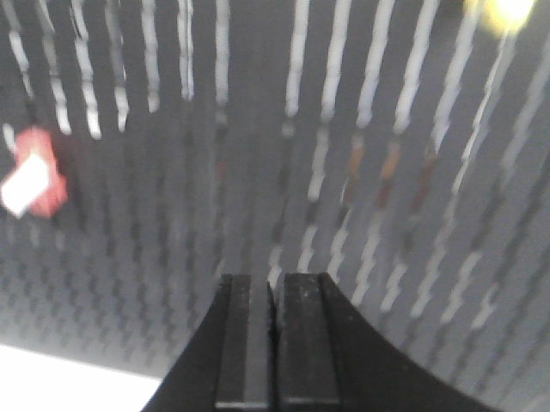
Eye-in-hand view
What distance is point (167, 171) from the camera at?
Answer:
Depth: 21.7 centimetres.
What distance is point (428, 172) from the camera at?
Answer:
Depth: 18.8 centimetres.
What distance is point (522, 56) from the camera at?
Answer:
Depth: 16.2 centimetres.
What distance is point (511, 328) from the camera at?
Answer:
Depth: 22.3 centimetres.
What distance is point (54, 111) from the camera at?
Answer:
Depth: 21.2 centimetres.
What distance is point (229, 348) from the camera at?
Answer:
Depth: 8.0 centimetres.
